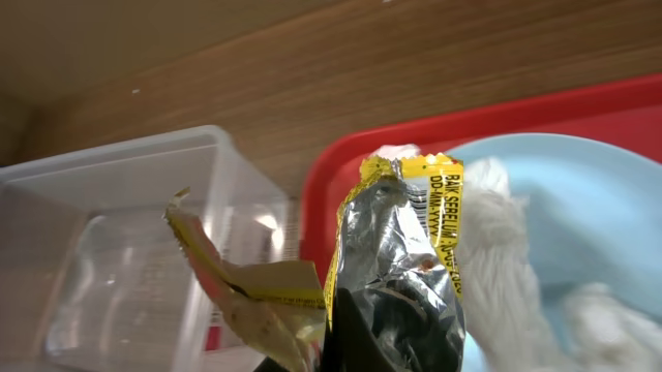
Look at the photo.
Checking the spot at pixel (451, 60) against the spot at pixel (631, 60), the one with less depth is the spot at pixel (631, 60).
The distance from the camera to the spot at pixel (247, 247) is twenty-one centimetres.
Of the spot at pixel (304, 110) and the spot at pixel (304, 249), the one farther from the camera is the spot at pixel (304, 110).
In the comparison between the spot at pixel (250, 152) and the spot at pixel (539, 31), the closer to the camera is the spot at pixel (539, 31).
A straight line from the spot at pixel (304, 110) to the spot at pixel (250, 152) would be seven centimetres long.
